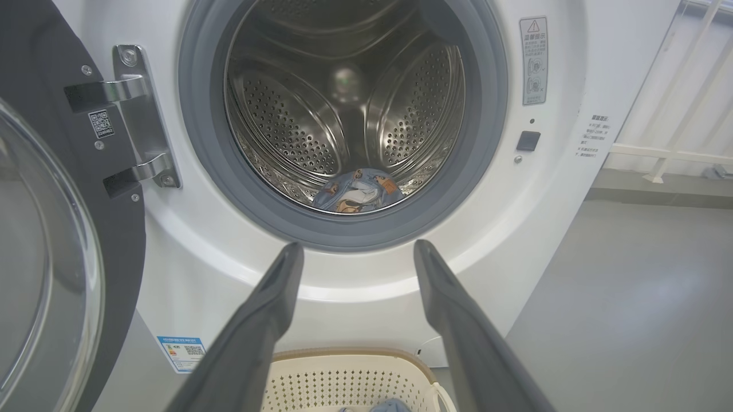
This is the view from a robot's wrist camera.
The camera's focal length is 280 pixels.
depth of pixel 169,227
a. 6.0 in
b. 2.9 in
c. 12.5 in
c. 12.5 in
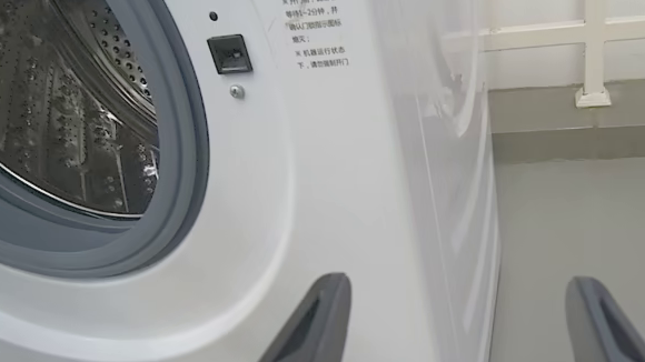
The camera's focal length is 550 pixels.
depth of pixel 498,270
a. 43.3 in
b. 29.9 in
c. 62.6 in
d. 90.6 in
b. 29.9 in
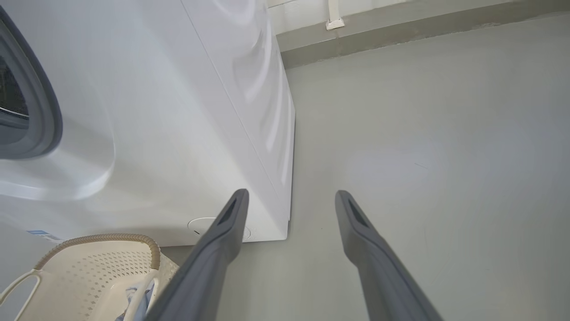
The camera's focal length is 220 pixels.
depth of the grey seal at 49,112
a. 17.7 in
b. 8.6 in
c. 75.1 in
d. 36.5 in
b. 8.6 in
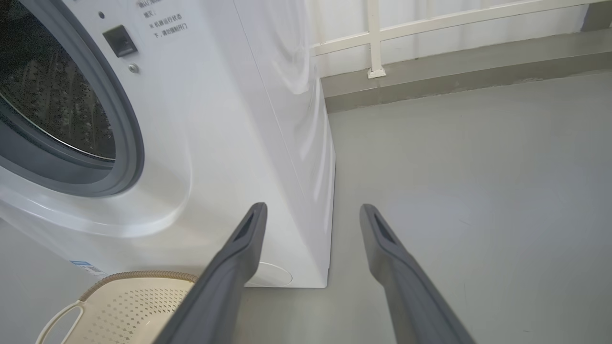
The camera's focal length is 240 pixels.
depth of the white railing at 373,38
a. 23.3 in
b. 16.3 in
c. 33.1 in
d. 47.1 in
c. 33.1 in
